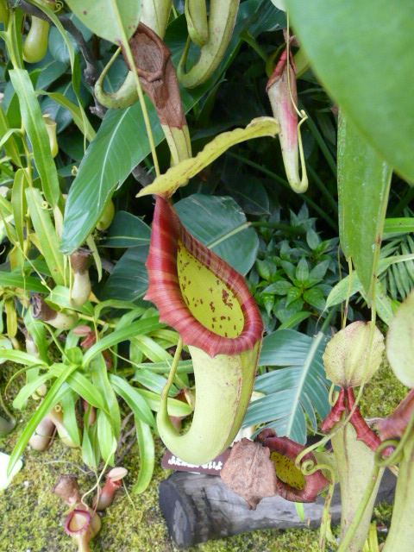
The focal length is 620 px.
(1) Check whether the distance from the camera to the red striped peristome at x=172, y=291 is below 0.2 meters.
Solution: no
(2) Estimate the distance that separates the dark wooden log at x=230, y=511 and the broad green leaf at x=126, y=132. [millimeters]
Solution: 746 millimeters
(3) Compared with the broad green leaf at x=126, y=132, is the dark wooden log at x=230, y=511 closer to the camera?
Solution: no
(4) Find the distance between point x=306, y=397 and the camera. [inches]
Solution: 44 inches
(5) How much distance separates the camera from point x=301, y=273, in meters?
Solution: 1.33 meters
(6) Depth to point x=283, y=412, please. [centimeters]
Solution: 109 centimeters
